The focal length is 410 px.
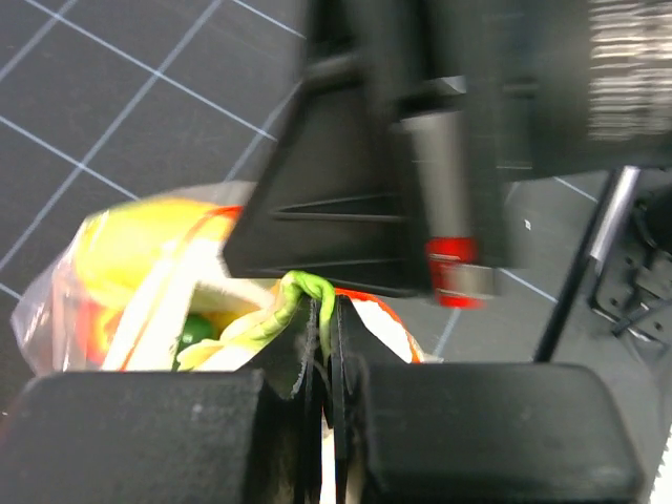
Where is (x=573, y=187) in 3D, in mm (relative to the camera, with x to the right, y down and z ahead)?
(214, -60, 370)

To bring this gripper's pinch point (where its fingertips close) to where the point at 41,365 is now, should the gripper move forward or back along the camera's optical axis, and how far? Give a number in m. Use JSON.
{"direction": "forward", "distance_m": 0.139}

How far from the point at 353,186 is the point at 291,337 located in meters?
0.04

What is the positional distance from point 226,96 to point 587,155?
33.3 cm

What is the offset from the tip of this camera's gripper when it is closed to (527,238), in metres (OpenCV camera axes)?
(0.168, -0.031, 0.204)

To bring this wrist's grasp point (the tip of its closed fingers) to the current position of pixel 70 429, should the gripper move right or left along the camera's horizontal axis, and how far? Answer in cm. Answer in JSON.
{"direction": "left", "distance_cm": 1.7}

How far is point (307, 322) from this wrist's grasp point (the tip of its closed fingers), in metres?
0.04

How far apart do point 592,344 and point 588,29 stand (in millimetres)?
326

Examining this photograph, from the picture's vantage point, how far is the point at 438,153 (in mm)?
87

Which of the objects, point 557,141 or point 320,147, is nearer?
point 557,141

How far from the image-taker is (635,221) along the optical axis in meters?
0.35

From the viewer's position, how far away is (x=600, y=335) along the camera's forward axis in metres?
0.34

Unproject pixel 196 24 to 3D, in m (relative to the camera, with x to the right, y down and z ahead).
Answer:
(-0.129, -0.211, 0.375)

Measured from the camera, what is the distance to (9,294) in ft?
1.00

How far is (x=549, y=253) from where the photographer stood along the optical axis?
352 mm

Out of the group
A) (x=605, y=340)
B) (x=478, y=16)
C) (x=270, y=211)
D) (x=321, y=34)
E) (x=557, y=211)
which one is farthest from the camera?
(x=557, y=211)

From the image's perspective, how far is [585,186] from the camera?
37.2 centimetres

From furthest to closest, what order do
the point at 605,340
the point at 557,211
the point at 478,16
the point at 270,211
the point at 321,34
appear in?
the point at 557,211
the point at 605,340
the point at 270,211
the point at 321,34
the point at 478,16

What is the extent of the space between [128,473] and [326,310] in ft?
0.31

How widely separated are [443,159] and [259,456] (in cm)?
6.9

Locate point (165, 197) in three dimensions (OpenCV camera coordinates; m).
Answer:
(-0.139, -0.046, 0.333)

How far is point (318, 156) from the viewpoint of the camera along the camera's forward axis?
0.12 metres

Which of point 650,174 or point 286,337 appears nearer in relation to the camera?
point 286,337

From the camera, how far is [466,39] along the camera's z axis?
0.243 feet

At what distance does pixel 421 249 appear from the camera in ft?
0.33

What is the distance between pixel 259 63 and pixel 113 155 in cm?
15.0
